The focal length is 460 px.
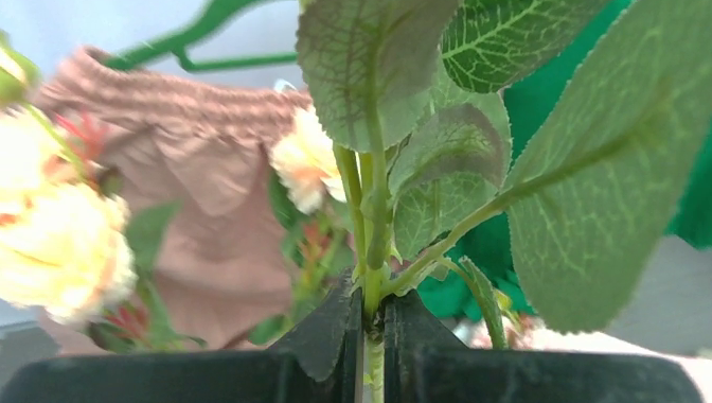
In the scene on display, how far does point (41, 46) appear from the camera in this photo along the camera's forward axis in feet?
1.445

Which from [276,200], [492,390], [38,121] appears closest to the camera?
[492,390]

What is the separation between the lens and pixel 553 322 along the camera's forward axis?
86mm

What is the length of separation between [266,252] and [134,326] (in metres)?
0.197

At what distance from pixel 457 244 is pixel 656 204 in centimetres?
58.9

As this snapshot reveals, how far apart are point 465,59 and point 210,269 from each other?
40.7cm

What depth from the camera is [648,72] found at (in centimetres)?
6.4

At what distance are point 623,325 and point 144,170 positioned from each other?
25.12 inches

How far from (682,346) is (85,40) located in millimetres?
802

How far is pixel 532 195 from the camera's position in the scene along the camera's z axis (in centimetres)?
9.0

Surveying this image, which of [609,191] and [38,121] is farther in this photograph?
[38,121]

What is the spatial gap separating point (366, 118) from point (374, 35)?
0.016 meters

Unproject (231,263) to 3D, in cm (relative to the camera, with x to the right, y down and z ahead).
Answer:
(-12.3, 6.2, 45.8)

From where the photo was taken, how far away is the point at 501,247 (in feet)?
1.976

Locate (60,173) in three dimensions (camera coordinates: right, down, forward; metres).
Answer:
(-0.153, -0.014, 0.245)

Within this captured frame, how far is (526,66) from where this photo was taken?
93 mm

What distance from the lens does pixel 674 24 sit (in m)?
0.059

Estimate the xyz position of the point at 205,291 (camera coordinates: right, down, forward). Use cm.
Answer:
(-15.4, 9.2, 47.3)

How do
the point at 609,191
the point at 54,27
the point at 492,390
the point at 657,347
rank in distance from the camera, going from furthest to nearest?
the point at 657,347
the point at 54,27
the point at 609,191
the point at 492,390

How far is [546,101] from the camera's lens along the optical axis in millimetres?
433

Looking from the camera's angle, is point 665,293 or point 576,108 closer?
point 576,108

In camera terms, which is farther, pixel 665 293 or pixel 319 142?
pixel 665 293

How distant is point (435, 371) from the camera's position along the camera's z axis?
3.3cm
